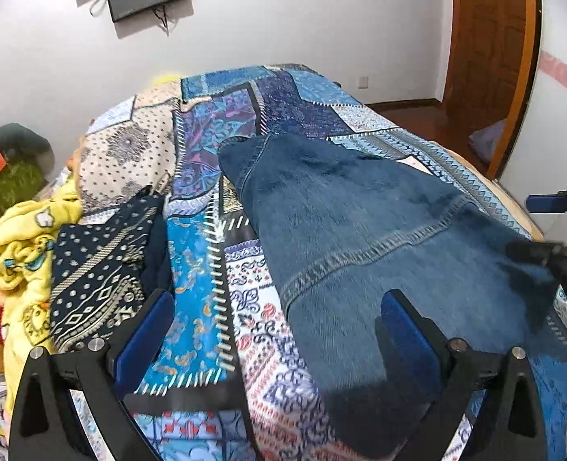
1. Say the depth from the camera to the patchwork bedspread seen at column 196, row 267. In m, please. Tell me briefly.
Looks like 0.27 metres.
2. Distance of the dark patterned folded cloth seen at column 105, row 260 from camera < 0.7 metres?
yes
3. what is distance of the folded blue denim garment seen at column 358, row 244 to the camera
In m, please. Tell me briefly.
0.18 metres or so.
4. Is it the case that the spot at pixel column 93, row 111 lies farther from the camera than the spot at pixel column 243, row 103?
yes
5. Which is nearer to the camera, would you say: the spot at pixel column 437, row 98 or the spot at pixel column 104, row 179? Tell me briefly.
The spot at pixel column 104, row 179 is closest.
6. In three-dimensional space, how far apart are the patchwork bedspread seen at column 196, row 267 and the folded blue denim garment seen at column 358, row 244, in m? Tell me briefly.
Around 0.18 metres, point to point.
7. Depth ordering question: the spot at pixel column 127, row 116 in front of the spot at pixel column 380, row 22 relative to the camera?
yes
